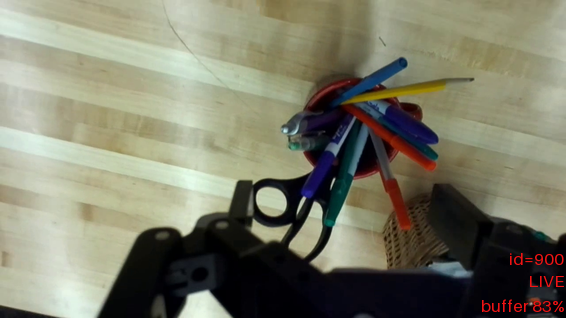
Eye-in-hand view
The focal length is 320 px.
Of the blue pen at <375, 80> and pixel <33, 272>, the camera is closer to the blue pen at <375, 80>.
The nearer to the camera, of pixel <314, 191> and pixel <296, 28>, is pixel <314, 191>.
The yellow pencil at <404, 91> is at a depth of 24.9 cm.
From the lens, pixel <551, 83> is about 33.6 cm away.
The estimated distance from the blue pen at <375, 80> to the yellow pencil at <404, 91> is 2.6 cm.
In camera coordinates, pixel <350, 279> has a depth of 8.9 cm.
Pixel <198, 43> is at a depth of 33.5 cm.
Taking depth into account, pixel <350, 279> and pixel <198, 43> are 30.9 cm apart.
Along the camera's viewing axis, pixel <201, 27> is 33.0 cm out.
